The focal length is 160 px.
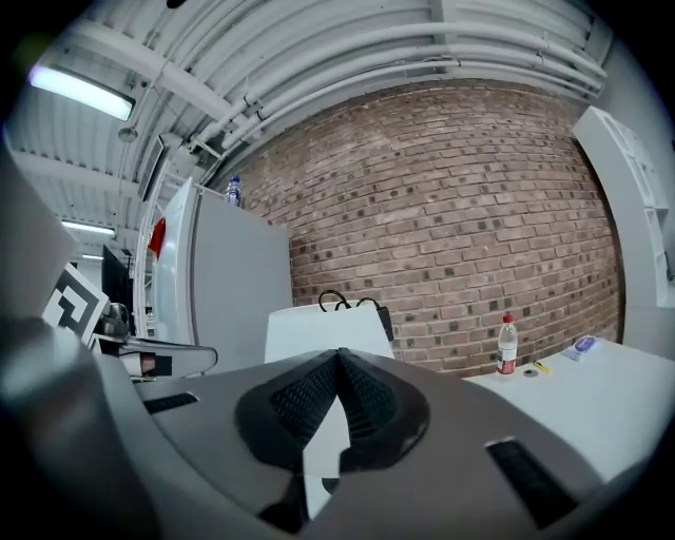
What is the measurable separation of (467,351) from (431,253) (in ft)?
1.51

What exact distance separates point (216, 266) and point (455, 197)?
0.99 meters

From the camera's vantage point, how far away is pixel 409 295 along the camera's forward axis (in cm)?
65.5

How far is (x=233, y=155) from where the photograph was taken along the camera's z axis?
123.8cm

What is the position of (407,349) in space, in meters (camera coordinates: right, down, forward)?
(0.306, 0.352, 0.637)

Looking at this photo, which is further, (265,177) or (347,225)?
(265,177)

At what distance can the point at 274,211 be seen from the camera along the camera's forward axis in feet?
3.25

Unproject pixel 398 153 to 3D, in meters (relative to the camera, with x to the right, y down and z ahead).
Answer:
(0.312, -0.617, 0.705)

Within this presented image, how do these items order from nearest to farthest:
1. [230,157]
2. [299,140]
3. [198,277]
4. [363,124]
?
[198,277] < [363,124] < [299,140] < [230,157]

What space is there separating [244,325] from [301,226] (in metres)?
0.61

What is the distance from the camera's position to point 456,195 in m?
0.60

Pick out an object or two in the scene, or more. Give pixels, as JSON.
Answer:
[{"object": "lamp", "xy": [328, 333]}, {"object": "table", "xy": [591, 396]}, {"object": "bottle", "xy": [506, 344]}, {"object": "cord", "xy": [346, 302]}]

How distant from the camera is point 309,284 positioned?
0.85 m

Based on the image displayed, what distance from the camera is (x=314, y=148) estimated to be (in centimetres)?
91.3

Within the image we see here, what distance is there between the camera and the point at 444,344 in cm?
57.8

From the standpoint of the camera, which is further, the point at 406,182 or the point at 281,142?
the point at 281,142

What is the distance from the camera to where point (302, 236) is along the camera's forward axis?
88.8 centimetres

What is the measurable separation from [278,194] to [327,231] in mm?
494
